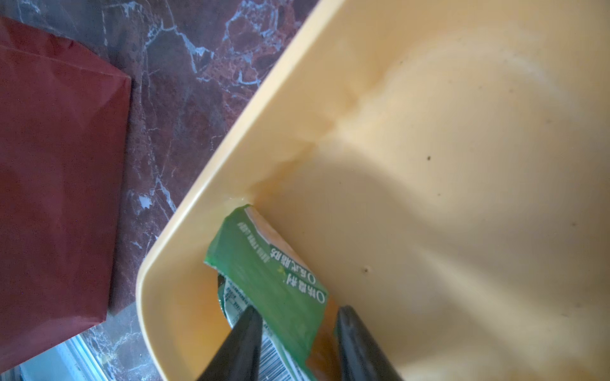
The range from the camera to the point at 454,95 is 9.5 cm.
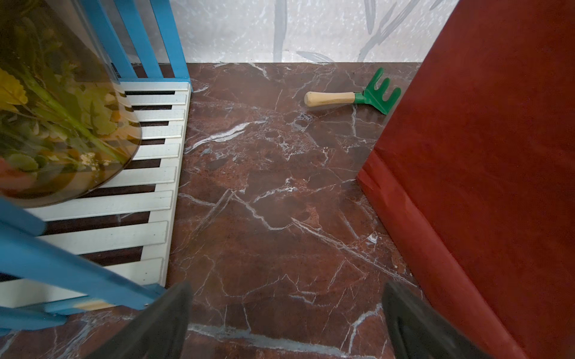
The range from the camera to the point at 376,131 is 32.5 cm.
